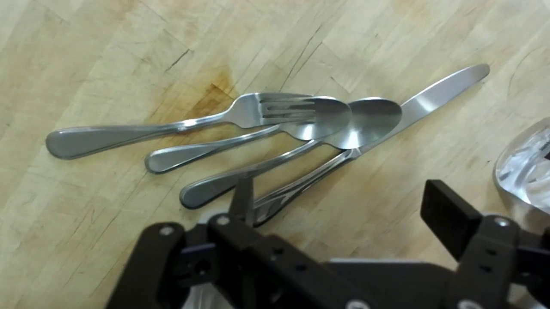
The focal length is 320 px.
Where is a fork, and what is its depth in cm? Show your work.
Location: (260, 108)
Opposite edges: (46, 144), (310, 102)
Span in the image = sqrt((310 - 46)^2 + (144 - 102)^2) = 267 px
Physical span: about 19.9 cm
Depth = focal length * physical span / span in the image = 320 * 19.9 / 267 = 23.9 cm
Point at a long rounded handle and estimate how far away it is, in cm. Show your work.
Location: (209, 188)
Opposite edges: (180, 202), (321, 141)
Span in the image = sqrt((321 - 180)^2 + (202 - 141)^2) = 154 px
Physical span: about 13.0 cm
Depth = focal length * physical span / span in the image = 320 * 13.0 / 154 = 27.0 cm
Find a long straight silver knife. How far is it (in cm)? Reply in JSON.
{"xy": [449, 87], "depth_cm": 27.2}
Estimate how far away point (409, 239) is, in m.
0.335
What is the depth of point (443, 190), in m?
0.142
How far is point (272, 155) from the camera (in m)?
0.268
